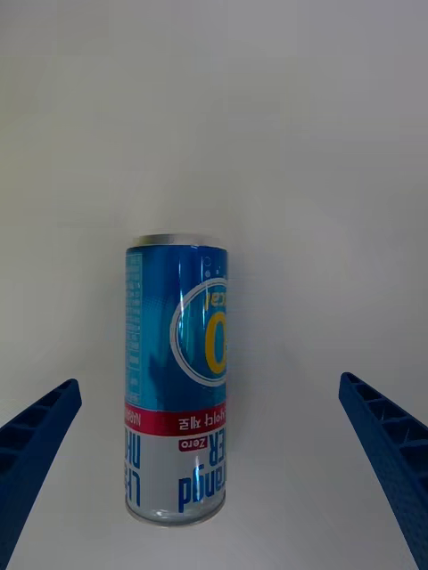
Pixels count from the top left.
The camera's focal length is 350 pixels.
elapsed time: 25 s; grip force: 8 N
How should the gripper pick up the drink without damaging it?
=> Close the fingers gently around its sides so the thin metal doesn't get dented.
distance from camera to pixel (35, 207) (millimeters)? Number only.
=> 222
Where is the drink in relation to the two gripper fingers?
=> Between them, nearer the left finger
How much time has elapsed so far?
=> 25 s
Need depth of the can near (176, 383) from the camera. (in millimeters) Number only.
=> 158
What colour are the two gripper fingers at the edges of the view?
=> The gripper fingers are dark blue.
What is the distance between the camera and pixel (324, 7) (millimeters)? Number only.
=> 200
